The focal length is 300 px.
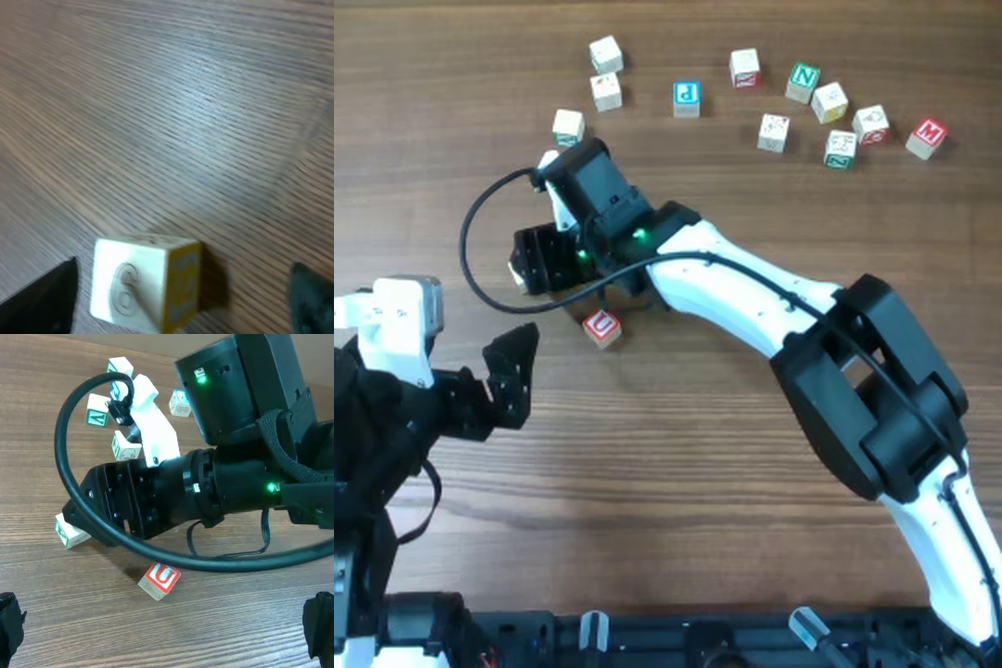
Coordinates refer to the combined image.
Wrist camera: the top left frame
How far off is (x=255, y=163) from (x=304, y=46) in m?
0.05

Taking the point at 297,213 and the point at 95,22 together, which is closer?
the point at 297,213

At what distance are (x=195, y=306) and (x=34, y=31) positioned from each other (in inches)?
7.55

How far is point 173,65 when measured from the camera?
14.2cm

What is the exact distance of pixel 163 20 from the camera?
0.487 feet

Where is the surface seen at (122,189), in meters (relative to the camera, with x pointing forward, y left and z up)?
(0.148, 0.021, -0.011)

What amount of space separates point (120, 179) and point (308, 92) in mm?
92

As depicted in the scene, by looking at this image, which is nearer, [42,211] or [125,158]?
[125,158]

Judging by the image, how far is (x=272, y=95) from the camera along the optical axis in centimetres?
11.7

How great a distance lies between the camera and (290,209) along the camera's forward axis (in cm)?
10.9

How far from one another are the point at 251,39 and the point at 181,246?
0.09m

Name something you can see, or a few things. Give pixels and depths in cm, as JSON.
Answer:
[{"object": "pale wooden cube", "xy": [136, 288], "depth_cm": 10.4}]

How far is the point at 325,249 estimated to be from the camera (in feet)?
0.33

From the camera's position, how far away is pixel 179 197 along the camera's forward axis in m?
0.13

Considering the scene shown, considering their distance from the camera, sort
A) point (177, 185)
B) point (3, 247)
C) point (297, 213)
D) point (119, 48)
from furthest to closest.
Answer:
point (3, 247)
point (119, 48)
point (177, 185)
point (297, 213)

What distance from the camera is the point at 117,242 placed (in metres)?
0.11

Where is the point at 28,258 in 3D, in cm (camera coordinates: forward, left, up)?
(17.6, 7.9, -5.2)

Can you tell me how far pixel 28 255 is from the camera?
6.94 inches
